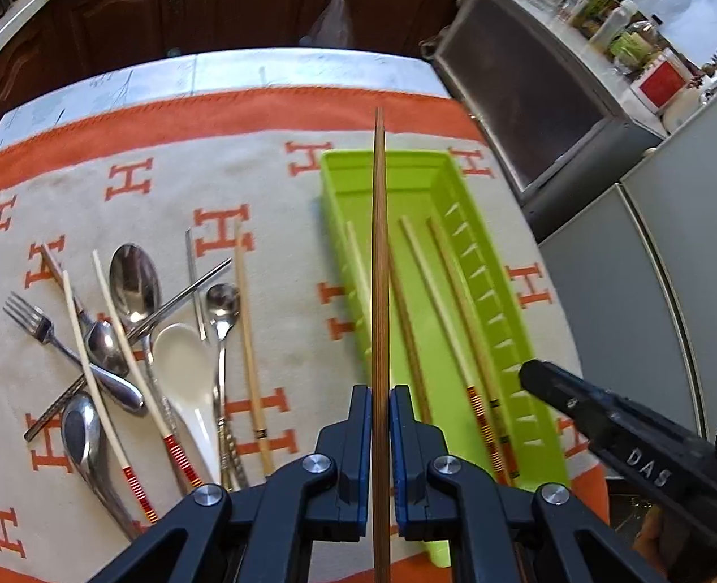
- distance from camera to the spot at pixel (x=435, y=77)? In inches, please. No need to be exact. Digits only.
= 17
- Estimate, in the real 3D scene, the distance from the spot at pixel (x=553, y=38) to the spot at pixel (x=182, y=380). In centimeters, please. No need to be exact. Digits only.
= 80
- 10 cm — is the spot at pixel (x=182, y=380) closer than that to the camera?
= Nope.
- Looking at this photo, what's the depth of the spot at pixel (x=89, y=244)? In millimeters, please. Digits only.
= 226
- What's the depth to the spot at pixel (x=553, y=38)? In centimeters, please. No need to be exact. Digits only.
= 47
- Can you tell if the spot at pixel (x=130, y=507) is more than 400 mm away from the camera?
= Nope.
